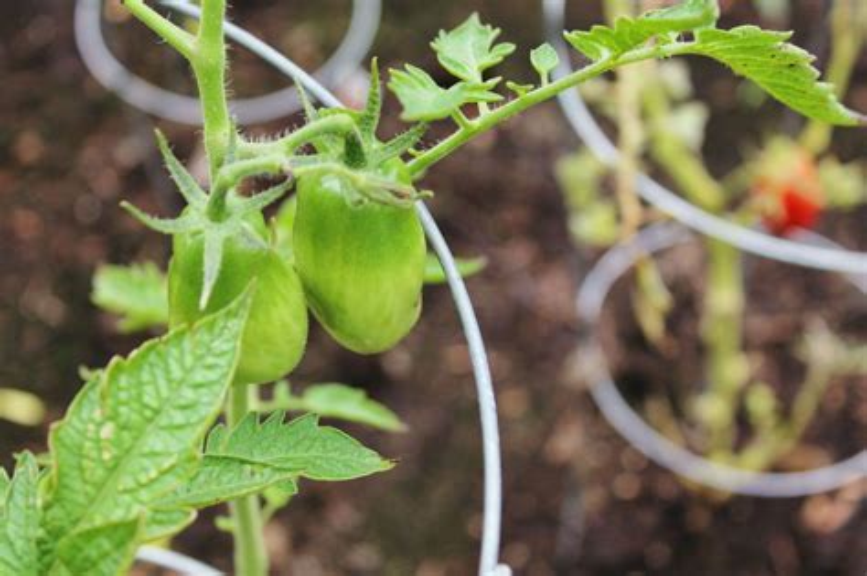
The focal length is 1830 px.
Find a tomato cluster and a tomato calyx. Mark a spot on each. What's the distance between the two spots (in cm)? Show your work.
Tomato cluster: at (311, 273), depth ≈ 54.7 cm
Tomato calyx: at (209, 216), depth ≈ 50.8 cm
Gap in the image plane ≈ 3.0 cm
Depth gap = 54.7 - 50.8 = 3.9 cm
Distance = √(gap in the image plane² + depth gap²) = √(3.0² + 3.9²) = 4.9 cm
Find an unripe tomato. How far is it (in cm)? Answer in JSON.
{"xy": [359, 262], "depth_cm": 53.4}
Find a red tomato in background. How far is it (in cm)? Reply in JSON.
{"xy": [789, 191], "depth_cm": 105.3}
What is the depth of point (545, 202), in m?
1.466
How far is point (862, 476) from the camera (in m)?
1.248
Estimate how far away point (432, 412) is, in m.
1.310
